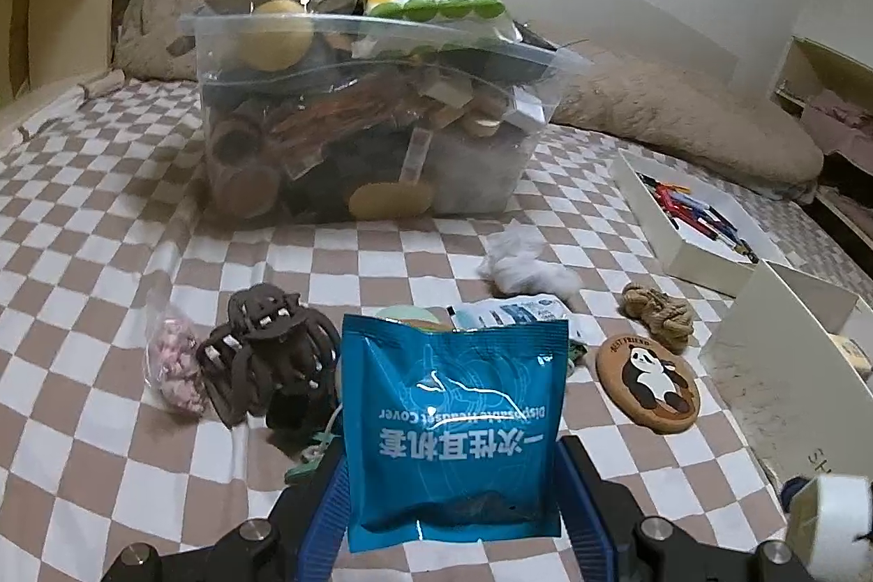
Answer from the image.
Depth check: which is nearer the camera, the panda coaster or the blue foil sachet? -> blue foil sachet
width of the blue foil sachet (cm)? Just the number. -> 5.7
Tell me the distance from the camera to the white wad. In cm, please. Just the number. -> 33.2
